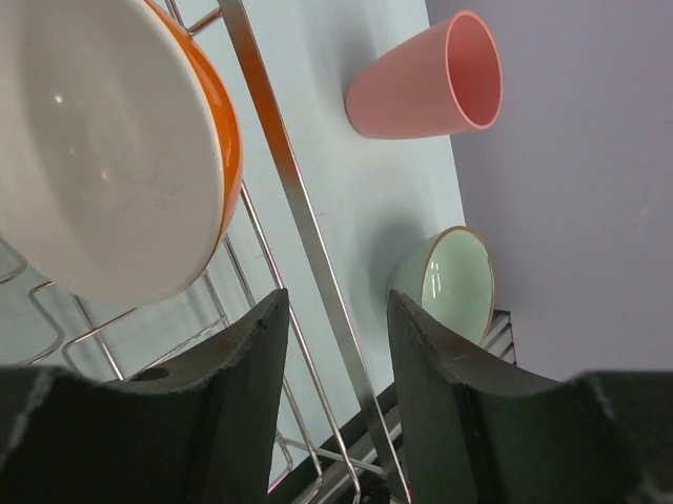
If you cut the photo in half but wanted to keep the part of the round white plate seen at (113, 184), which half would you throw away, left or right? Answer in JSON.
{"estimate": "right"}
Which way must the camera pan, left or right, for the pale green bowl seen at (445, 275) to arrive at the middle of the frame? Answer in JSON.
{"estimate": "right"}
